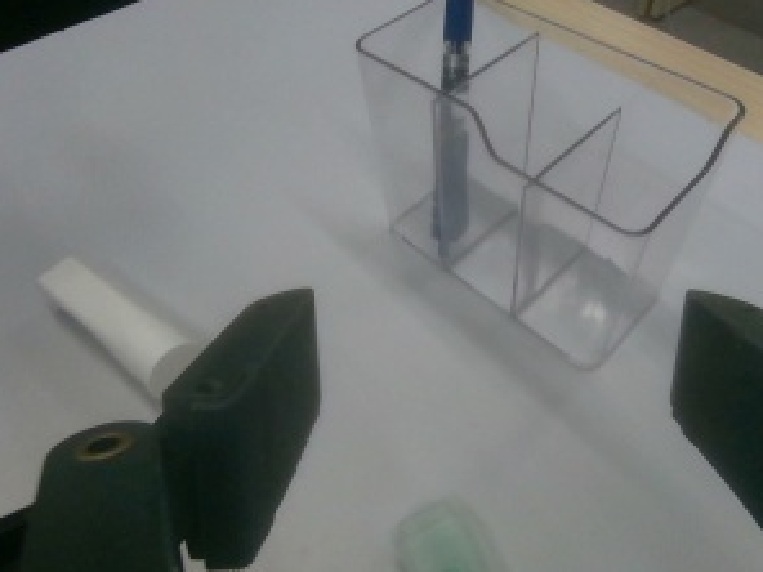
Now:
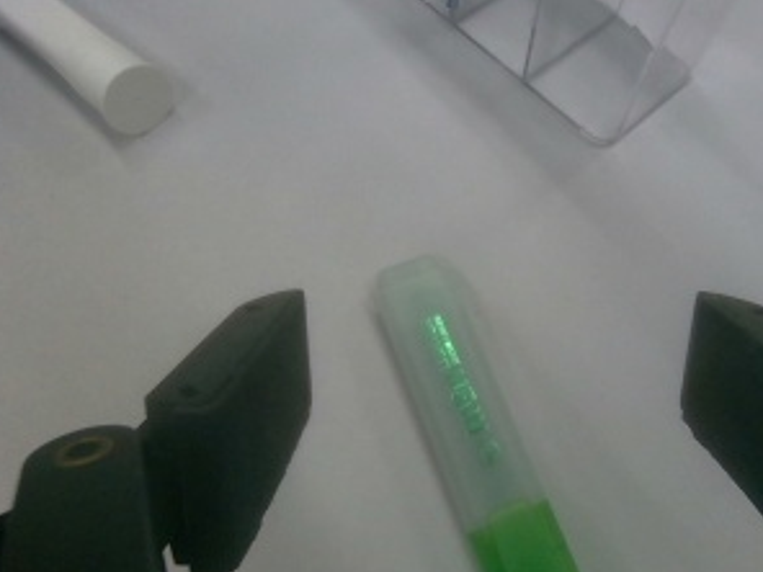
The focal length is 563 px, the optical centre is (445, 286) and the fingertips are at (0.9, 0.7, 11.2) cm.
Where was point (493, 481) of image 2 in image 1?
out of view
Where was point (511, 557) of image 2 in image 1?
out of view
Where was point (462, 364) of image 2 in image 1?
out of view
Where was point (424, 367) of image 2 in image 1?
out of view
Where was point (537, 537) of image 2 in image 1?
out of view
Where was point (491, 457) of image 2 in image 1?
out of view
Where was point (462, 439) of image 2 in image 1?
out of view
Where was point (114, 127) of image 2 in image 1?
[156, 397]
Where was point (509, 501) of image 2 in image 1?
out of view
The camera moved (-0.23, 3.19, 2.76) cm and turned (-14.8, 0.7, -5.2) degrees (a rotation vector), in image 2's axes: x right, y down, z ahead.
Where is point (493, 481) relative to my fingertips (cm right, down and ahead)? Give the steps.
Match in image 1: out of view, so can't triangulate
Depth by eye ≈ 15.1 cm
Right of the camera = (x - centre x) * depth / focal length = (493 - 445) * 15.1 / 563 = 1.3 cm
Down from the camera = (y - centre y) * depth / focal length = (481 - 286) * 15.1 / 563 = 5.2 cm
Offset = (right, down, depth) - fingertips = (1.3, 5.2, 15.1) - (0.9, 0.7, 11.2) = (0.4, 4.5, 3.9) cm
Between the fingers? no
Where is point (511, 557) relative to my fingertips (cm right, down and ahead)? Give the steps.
Match in image 1: out of view, so can't triangulate
Depth by eye ≈ 14.4 cm
Right of the camera = (x - centre x) * depth / focal length = (511 - 445) * 14.4 / 563 = 1.7 cm
Down from the camera = (y - centre y) * depth / focal length = (557 - 286) * 14.4 / 563 = 6.9 cm
Offset = (right, down, depth) - fingertips = (1.7, 6.9, 14.4) - (0.9, 0.7, 11.2) = (0.8, 6.2, 3.2) cm
Between the fingers? no
